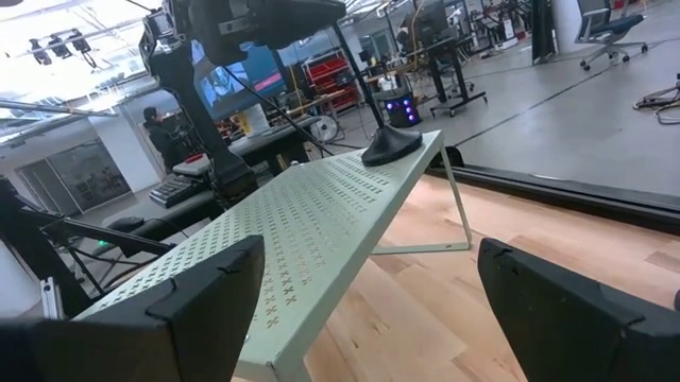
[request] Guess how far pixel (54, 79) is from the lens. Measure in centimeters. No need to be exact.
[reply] 403
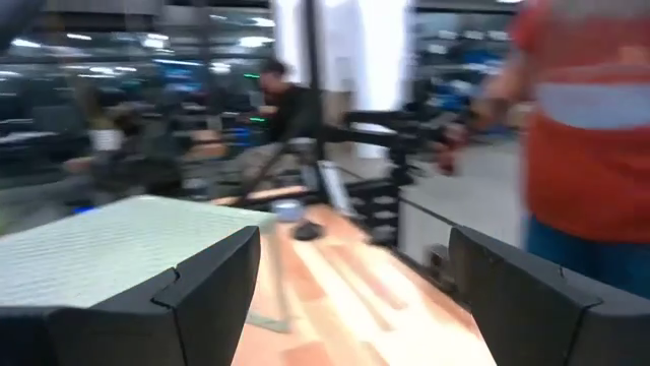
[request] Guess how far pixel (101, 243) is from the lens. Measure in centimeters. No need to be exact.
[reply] 33
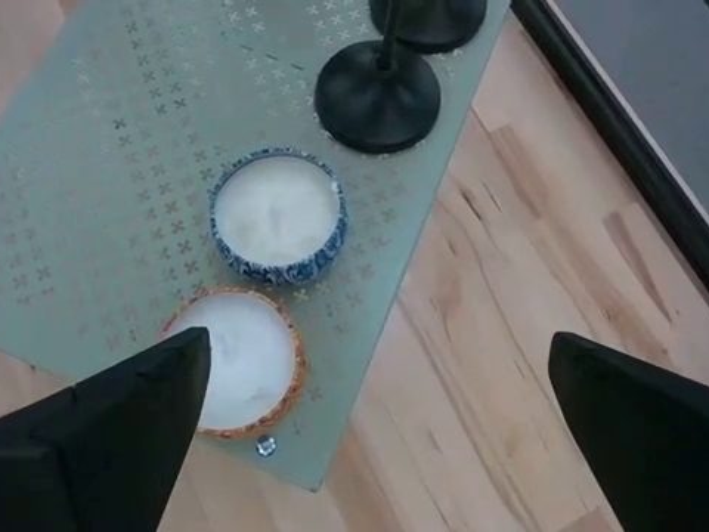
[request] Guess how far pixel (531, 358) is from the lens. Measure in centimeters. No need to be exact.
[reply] 39
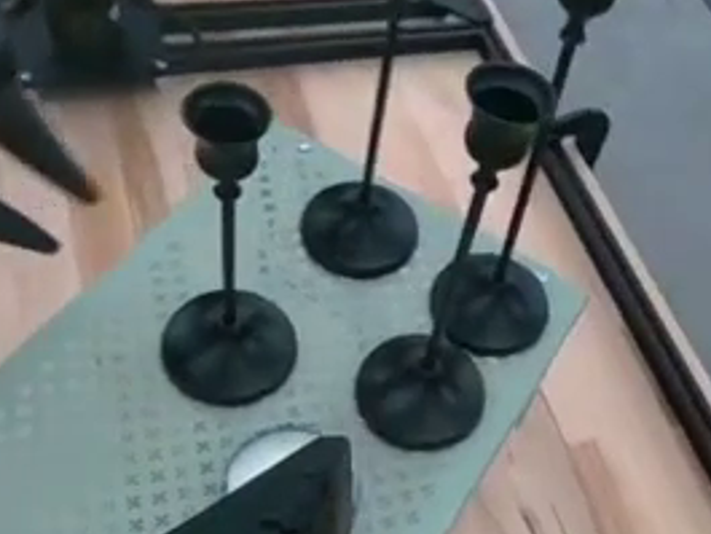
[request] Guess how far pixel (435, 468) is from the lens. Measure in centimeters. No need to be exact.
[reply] 43
